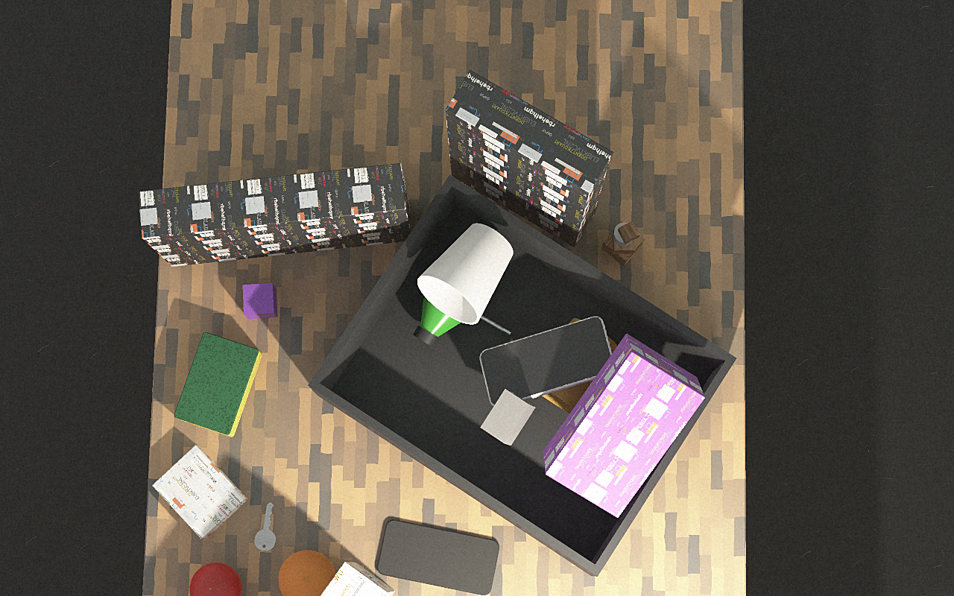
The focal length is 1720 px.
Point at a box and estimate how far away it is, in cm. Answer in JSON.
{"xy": [200, 492], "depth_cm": 206.6}
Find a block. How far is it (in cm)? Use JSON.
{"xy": [507, 417], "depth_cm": 198.3}
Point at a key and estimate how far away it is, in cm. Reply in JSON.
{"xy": [266, 533], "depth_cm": 208.3}
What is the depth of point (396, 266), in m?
2.015
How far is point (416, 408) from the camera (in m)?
2.106
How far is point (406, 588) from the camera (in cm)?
207.5
